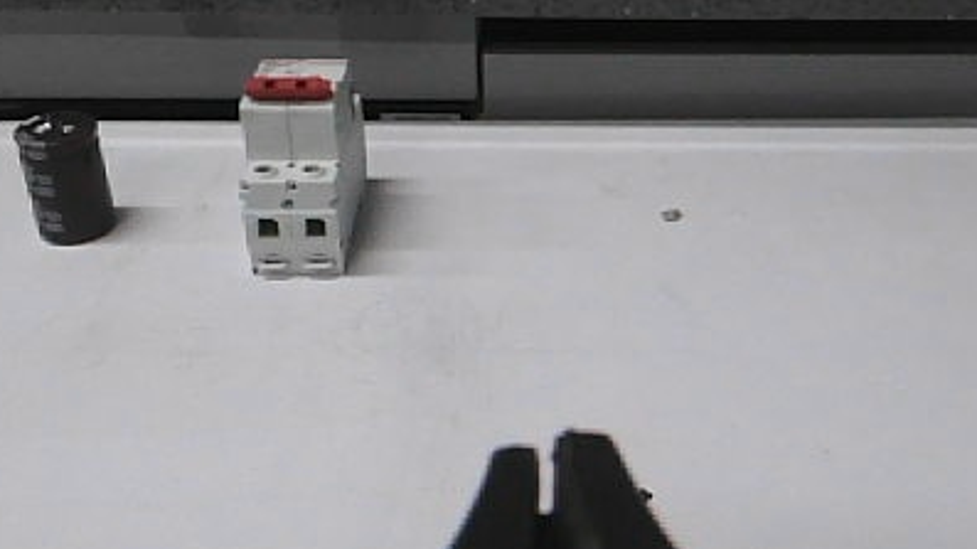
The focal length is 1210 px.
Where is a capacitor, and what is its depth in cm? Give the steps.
Position in the image: (57, 144)
Endpoints: (52, 112), (78, 242)
Span in the image = sqrt((78 - 52)**2 + (242 - 112)**2) = 133 px
Real span ~ 5.3 cm
Distance from the camera = focal length * real span / span in the image = 1210 * 5.3 / 133 = 48.2 cm
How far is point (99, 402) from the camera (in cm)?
40.5
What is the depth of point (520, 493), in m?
0.100
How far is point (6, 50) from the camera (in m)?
0.571
